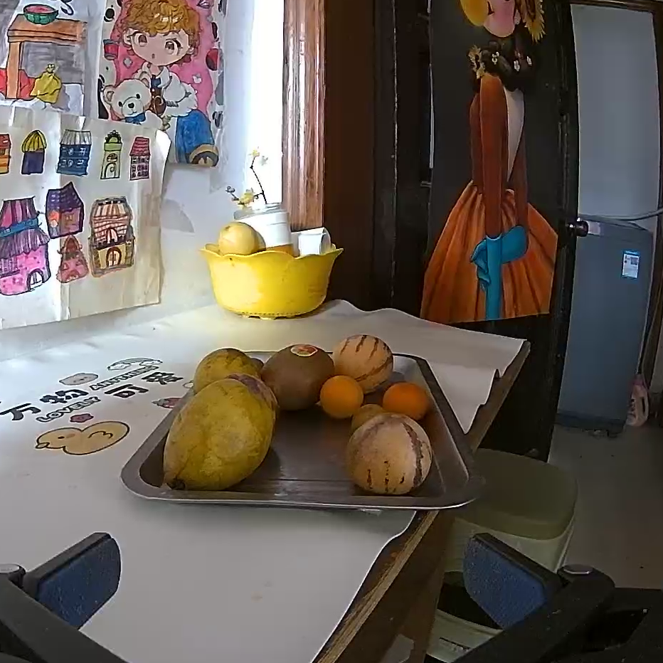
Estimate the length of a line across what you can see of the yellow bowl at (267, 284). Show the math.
Actual span ≈ 16.8 cm
Opposite edges: (211, 280), (328, 283)
Apparent span = sqrt((328 - 211)^2 + (283 - 280)^2) = 117 px
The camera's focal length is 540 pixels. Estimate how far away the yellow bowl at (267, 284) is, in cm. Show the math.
Distance = focal length * actual span / apparent span = 540 * 16.8 / 117 = 77.5 cm
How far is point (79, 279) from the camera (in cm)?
61.6
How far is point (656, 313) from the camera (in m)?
2.02
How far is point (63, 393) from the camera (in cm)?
45.8
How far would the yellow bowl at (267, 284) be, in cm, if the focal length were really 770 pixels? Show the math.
Distance = focal length * actual span / apparent span = 770 * 16.8 / 117 = 110.6 cm
